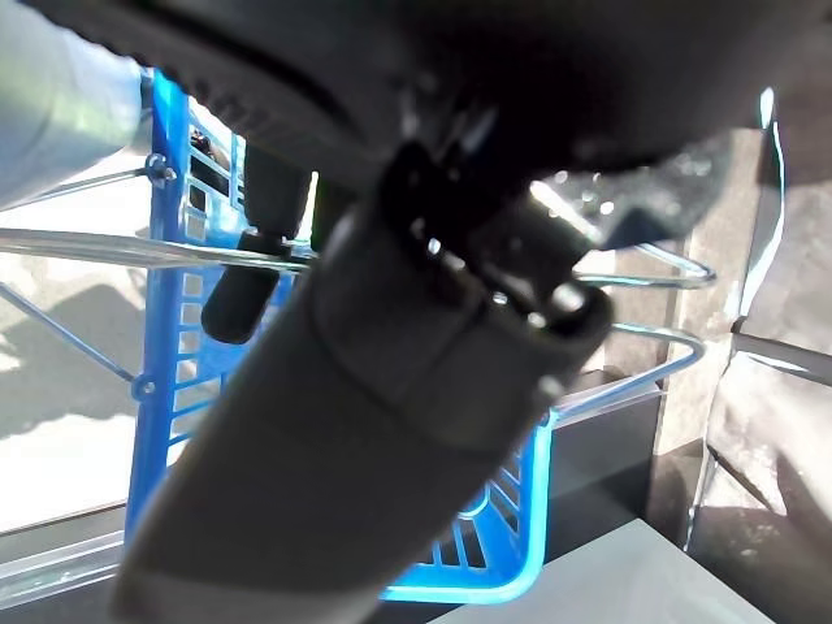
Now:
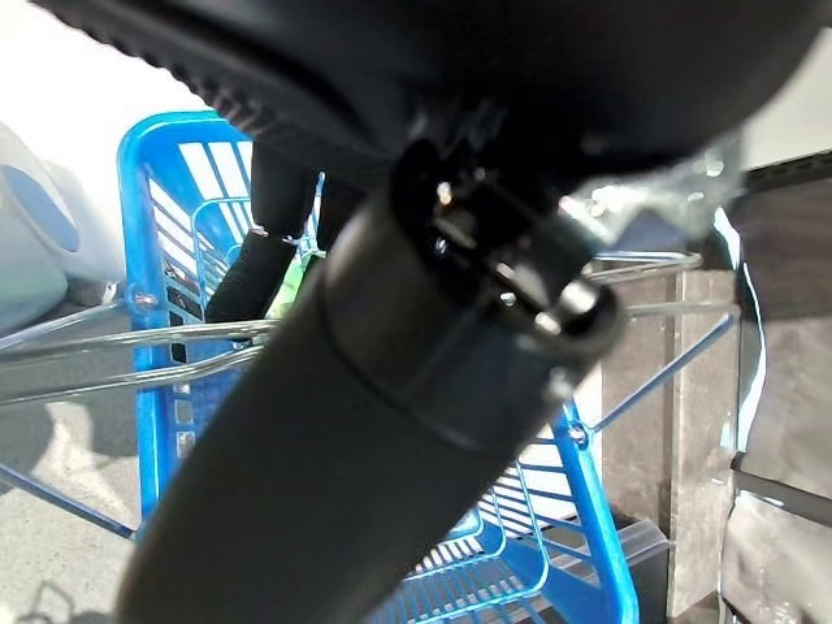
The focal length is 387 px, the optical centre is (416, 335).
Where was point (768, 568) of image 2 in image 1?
[753, 418]
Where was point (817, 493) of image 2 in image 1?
[808, 348]
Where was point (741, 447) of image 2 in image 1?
[744, 312]
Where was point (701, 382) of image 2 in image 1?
[712, 247]
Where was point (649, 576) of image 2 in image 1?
[639, 419]
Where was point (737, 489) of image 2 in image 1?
[734, 350]
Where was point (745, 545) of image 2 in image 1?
[734, 399]
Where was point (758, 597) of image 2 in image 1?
[739, 442]
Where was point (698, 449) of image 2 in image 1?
[700, 310]
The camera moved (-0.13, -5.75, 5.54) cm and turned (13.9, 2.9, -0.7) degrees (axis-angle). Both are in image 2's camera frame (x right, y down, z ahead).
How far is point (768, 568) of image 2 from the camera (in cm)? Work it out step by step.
In image 1: (753, 418)
Lens distortion: too large to triangulate
Depth: about 65.7 cm
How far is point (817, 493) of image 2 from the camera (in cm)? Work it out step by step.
In image 1: (808, 348)
Lens distortion: too large to triangulate
Depth: about 58.9 cm
